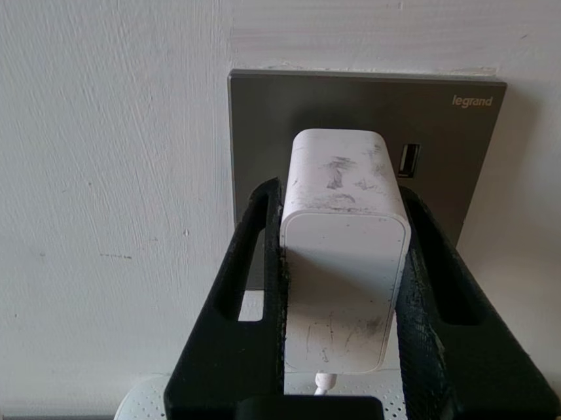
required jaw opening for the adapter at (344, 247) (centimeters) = 3
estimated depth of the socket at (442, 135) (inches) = 6
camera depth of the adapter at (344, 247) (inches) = 4
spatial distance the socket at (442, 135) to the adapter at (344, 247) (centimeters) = 7
